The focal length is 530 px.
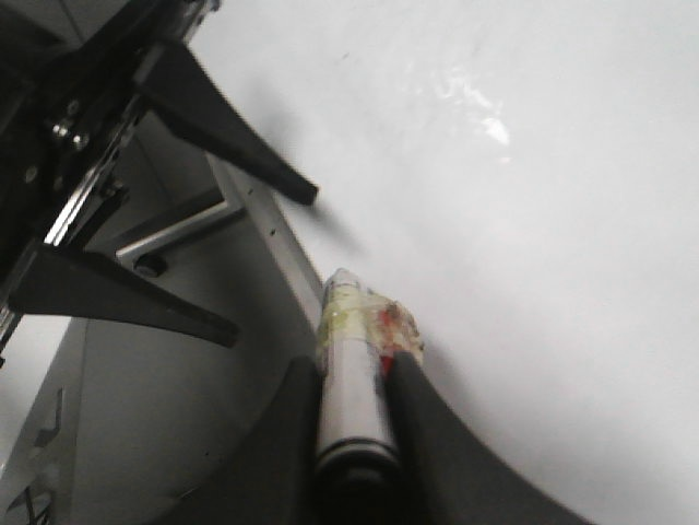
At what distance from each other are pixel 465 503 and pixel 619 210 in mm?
152

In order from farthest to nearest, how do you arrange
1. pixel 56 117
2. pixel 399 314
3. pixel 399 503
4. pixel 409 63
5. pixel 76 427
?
pixel 76 427 → pixel 409 63 → pixel 56 117 → pixel 399 314 → pixel 399 503

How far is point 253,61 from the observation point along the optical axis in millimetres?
334

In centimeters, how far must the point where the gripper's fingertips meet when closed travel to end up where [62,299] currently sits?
11.4

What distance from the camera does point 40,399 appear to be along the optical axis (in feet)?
1.36

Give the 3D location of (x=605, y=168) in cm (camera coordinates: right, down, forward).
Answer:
(8.9, -2.9, 19.0)

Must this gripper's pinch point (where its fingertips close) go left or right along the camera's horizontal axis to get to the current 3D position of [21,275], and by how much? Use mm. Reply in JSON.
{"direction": "left", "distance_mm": 107}

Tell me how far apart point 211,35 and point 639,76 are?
0.921 ft

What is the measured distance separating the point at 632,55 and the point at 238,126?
14.1 centimetres

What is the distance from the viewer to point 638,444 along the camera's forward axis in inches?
7.02

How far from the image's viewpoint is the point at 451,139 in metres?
0.23

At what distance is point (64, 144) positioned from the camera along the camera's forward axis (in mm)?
174

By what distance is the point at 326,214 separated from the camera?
282 millimetres

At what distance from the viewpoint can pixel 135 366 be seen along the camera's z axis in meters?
1.32

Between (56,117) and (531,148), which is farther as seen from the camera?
(531,148)

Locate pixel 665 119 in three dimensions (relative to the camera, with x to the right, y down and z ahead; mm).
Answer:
(103, -43, 178)

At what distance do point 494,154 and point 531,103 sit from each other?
0.078 feet

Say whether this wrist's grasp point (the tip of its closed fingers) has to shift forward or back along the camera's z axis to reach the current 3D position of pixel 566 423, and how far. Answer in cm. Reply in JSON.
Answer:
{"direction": "forward", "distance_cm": 7.7}

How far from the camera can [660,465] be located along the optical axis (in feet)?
0.57

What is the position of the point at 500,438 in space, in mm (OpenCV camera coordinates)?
(57, 73, 210)

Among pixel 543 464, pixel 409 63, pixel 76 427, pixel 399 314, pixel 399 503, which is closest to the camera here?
pixel 399 503

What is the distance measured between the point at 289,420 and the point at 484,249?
151 millimetres

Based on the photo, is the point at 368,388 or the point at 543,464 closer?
the point at 368,388

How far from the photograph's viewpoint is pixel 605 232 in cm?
18.8

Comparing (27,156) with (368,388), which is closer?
(368,388)

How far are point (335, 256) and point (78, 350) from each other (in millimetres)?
269

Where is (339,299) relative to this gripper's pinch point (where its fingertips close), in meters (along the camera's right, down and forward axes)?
(-0.005, -0.019, 0.027)
